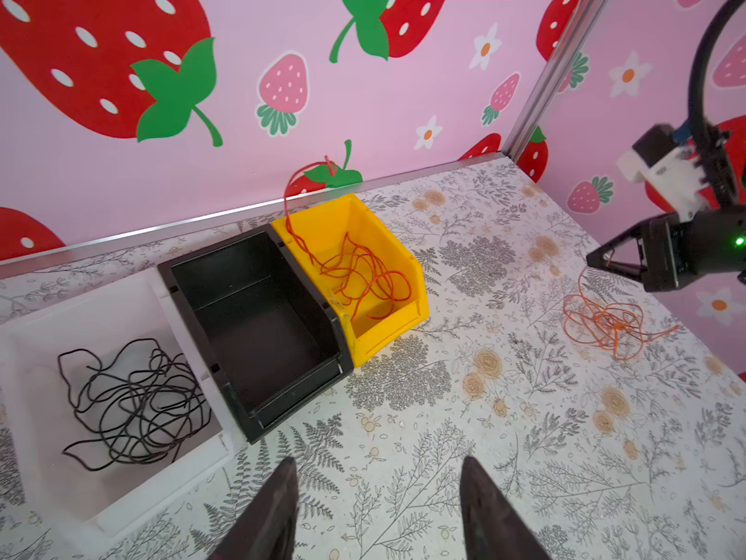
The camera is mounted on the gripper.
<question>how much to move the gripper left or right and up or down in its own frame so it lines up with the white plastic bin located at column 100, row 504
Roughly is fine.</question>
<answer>222 mm left / 164 mm down</answer>
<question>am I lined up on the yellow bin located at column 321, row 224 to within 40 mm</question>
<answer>No</answer>
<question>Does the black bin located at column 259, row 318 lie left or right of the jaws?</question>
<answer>Left</answer>
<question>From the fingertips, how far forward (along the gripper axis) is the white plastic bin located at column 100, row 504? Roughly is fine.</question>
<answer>94 mm</answer>
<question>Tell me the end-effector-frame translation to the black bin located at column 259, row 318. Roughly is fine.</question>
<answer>145 mm left / 109 mm down / 270 mm forward</answer>
